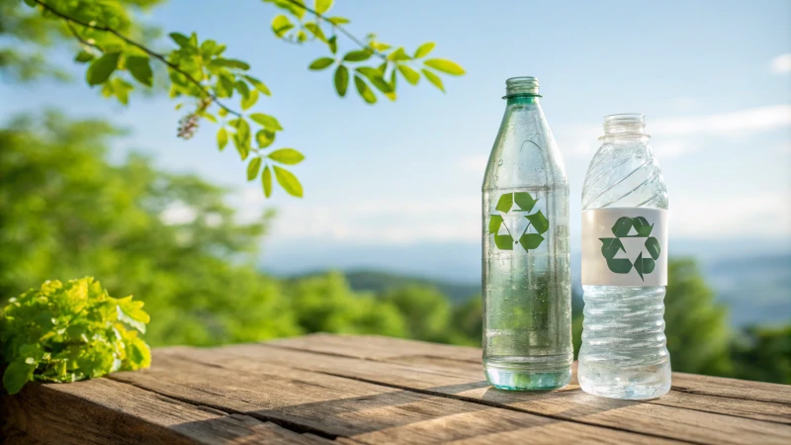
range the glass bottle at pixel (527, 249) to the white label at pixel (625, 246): 2.8 inches
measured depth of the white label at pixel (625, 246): 28.3 inches
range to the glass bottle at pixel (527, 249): 29.1 inches
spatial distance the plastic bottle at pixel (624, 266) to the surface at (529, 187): 3.6 inches
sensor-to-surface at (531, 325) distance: 29.3 inches
